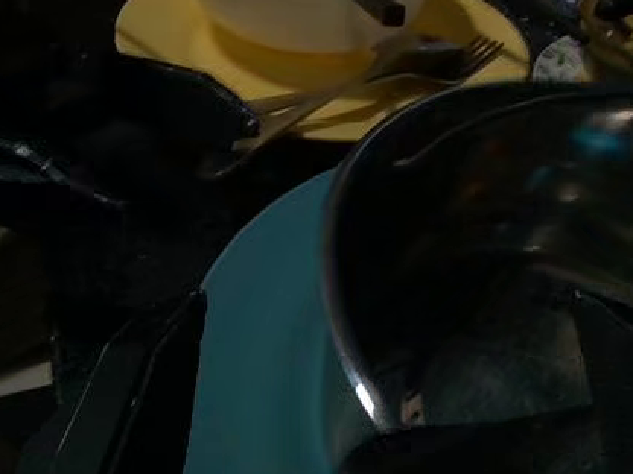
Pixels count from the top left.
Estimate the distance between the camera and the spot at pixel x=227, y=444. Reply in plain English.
About 14.1 cm.
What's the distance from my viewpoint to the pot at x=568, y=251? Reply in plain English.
Approximately 18.6 cm.
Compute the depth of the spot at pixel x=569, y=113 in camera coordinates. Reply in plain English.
Around 16.2 cm.
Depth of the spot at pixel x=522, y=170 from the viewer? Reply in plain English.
Maybe 17.2 cm.
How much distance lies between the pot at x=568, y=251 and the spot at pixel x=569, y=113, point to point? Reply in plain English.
It's about 4.6 cm.
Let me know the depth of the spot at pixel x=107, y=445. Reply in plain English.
The spot at pixel x=107, y=445 sits about 6.8 cm away.
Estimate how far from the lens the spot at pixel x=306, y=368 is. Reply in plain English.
Roughly 15.9 cm from the viewpoint.
